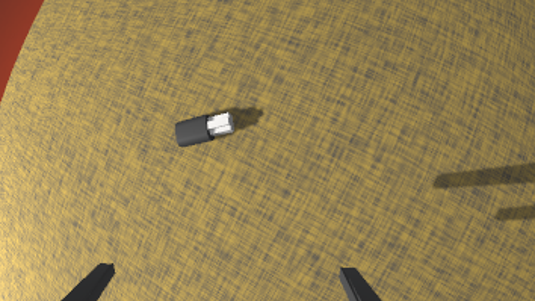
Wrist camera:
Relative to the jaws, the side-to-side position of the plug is 1.8 centimeters left.
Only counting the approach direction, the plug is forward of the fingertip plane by 8.3 centimeters.
